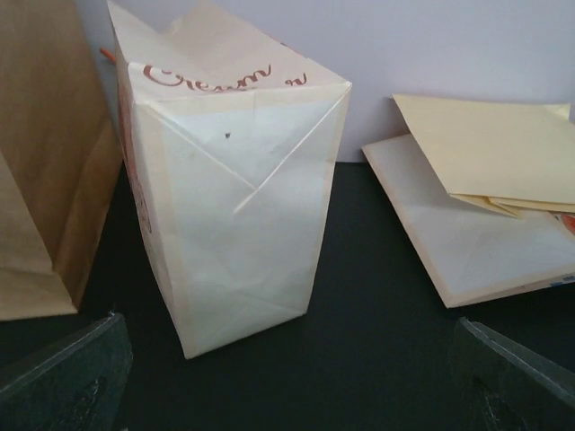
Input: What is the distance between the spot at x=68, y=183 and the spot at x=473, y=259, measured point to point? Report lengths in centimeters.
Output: about 38.8 centimeters
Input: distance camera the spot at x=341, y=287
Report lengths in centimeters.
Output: about 34.8 centimeters
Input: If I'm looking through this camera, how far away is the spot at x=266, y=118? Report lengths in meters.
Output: about 0.181 meters
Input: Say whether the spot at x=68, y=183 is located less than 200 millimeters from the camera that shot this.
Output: no
